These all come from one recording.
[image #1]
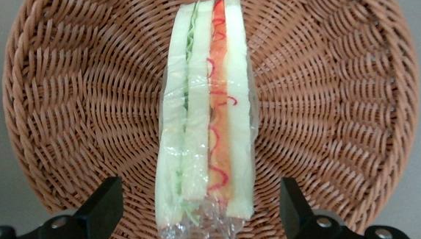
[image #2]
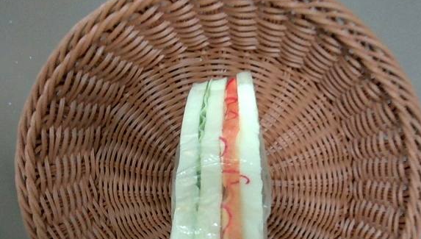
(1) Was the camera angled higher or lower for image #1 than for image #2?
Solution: lower
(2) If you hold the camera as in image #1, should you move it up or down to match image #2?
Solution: up
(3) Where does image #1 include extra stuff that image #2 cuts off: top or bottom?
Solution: bottom
